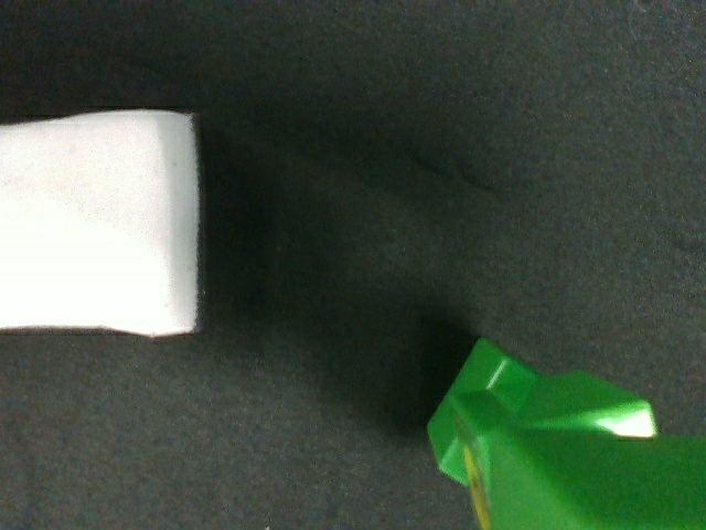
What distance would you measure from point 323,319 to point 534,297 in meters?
0.061

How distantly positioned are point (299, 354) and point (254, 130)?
6.6 centimetres

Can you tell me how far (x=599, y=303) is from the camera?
7.58 inches

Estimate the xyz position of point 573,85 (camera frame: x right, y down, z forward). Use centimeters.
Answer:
(6.2, -5.1, 19.2)

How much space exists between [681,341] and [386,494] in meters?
0.094

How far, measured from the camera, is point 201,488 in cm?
19.6

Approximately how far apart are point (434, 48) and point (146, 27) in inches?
3.27

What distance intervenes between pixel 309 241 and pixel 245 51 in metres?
0.058

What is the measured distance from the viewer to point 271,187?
0.194m

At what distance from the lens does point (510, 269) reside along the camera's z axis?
7.60 inches

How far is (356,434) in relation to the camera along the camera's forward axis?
7.66 inches

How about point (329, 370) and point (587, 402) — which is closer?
point (587, 402)

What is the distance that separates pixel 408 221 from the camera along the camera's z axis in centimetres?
19.4

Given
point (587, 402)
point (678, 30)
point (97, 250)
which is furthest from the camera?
point (678, 30)

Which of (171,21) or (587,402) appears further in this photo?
(171,21)

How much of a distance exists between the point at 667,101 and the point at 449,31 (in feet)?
0.212

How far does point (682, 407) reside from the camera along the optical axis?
19.2 centimetres

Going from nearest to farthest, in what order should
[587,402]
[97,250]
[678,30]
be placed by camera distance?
[587,402], [97,250], [678,30]

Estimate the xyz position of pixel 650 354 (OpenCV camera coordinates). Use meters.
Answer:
(0.084, 0.025, 0.192)

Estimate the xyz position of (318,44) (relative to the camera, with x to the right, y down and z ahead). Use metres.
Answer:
(-0.010, -0.064, 0.194)

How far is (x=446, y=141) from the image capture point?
0.634ft

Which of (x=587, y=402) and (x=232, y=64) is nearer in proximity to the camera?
(x=587, y=402)

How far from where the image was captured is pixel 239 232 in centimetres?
19.5
